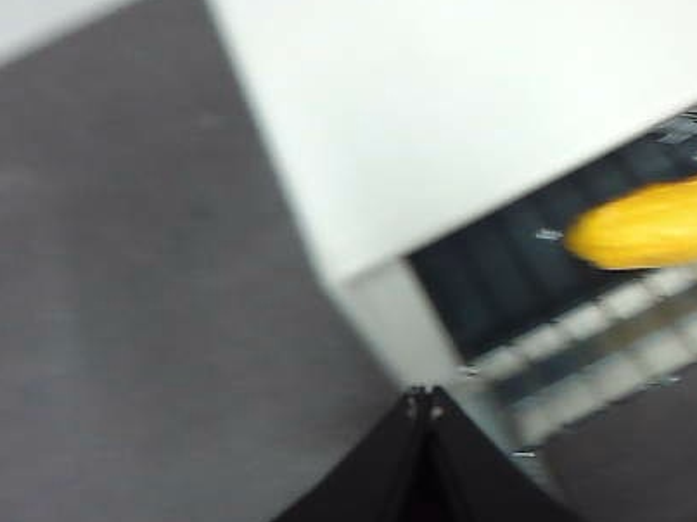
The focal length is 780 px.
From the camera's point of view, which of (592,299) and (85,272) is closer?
(592,299)

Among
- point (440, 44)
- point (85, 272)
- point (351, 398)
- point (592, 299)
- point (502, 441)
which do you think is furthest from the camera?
point (85, 272)

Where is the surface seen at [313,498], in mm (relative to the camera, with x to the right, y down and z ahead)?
(-4, 28, 93)

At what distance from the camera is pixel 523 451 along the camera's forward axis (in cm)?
41.6

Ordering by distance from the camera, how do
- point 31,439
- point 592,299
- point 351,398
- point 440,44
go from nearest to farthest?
point 440,44 < point 592,299 < point 351,398 < point 31,439

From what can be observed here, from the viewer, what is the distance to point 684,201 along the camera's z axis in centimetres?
34.9

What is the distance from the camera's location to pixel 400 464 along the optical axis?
0.100 metres

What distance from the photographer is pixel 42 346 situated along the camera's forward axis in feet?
1.823

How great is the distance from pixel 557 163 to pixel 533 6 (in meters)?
0.076

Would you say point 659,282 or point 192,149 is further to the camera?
point 192,149

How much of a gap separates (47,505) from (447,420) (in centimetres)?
44.1

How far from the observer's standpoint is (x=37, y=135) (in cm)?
67.3

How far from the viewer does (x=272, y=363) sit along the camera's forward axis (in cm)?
49.3

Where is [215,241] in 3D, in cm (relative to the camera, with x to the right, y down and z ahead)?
(-9.2, -1.4, 55.7)

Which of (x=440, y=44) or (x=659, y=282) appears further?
(x=659, y=282)

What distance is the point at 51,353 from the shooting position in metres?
0.551

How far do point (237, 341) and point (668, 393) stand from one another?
26.2cm

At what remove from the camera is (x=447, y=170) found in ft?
0.884

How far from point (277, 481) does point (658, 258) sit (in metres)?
0.243

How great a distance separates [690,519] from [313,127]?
26.3 centimetres

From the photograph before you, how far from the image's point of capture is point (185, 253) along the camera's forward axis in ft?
1.838

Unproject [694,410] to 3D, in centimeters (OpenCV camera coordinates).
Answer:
(18.0, 7.8, 39.7)

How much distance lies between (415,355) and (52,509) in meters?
0.266
